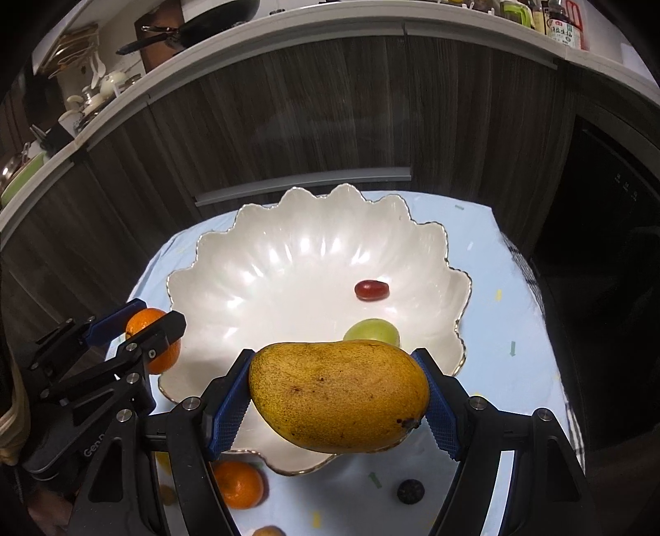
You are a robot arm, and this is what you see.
estimated 3D distance, the spot at pixel (414, 177) to the spot at pixel (228, 285) (millimeters) ... 475
estimated 3D distance, the spot at pixel (317, 284) to the spot at pixel (406, 461) (millimeters) ... 199
estimated 3D distance, the spot at pixel (502, 260) to the spot at pixel (493, 362) (millimeters) ... 127
foreground pick, the spot at pixel (406, 461) vs the spot at pixel (502, 260) ... spot at pixel (406, 461)
farther from viewpoint the spot at pixel (400, 137) vs the spot at pixel (493, 362) ... spot at pixel (400, 137)
front-most of the spot at pixel (414, 177), the spot at pixel (228, 285) ... spot at pixel (228, 285)
the spot at pixel (317, 284) camera range (millimeters) ... 280
